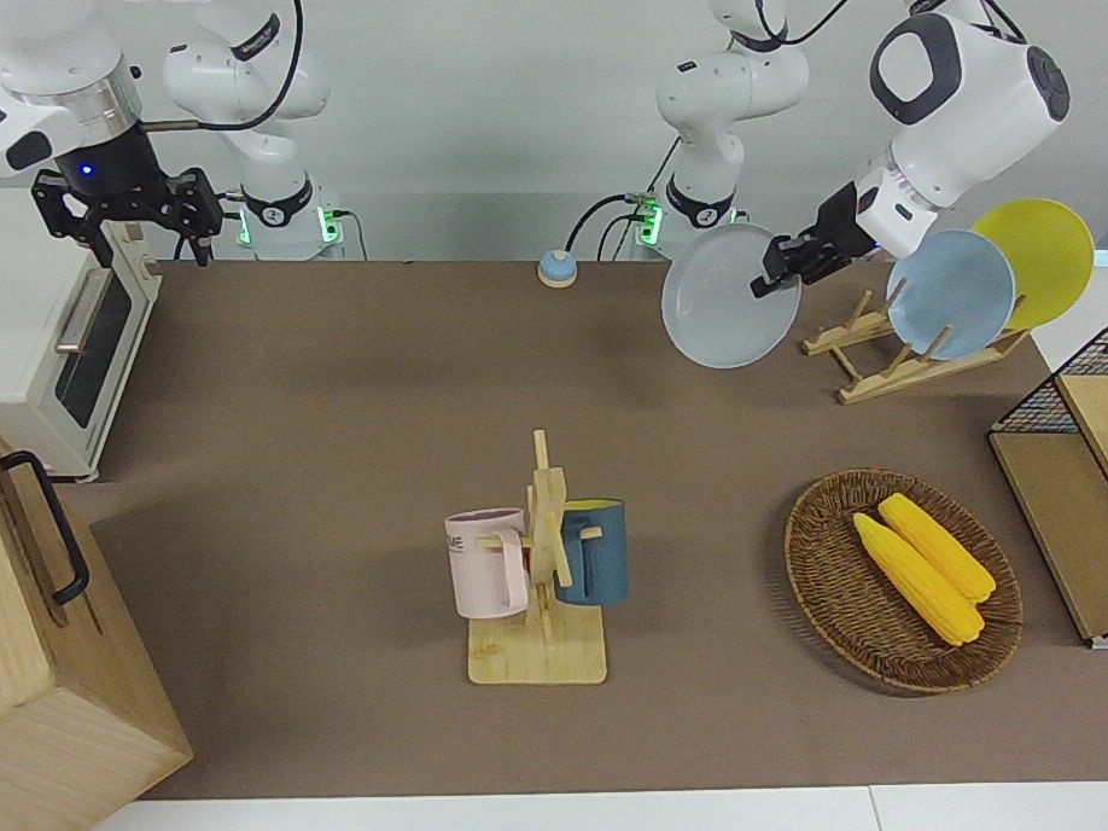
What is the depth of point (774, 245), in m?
0.841
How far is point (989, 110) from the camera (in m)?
0.665
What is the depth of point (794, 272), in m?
0.868
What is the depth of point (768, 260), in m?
0.876
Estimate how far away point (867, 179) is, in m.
0.758
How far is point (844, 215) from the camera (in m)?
0.793
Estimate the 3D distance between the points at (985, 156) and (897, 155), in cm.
7.7
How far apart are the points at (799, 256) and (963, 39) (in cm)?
25.1
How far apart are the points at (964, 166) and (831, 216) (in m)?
0.136
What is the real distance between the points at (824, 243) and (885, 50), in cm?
19.7
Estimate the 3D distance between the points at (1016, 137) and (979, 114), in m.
0.038
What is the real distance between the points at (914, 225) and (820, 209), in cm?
10.9
